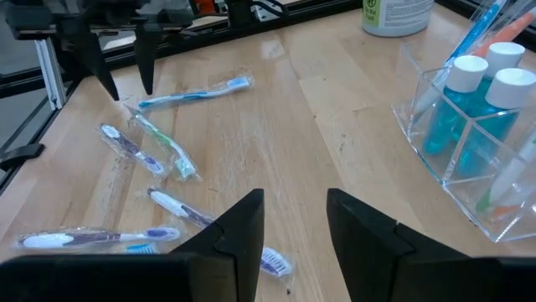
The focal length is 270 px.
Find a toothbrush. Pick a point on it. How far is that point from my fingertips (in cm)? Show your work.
Where the fingertips would meet: at (295, 198), depth ≈ 10.9 cm
Toothbrush: at (240, 83), depth ≈ 41.1 cm
Ahead = object depth − fingertip depth = 41.1 − 10.9 = 30.2 cm
Right of the fingertips ≈ -5.3 cm
Down from the fingertips ≈ -12.3 cm
Total distance = √(ahead² + right² + down²) = √(30.2² + (-5.3)² + (-12.3)²) = 33.0 cm
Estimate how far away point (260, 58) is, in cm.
48.0
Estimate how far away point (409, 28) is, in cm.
42.8
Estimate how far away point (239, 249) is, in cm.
6.1
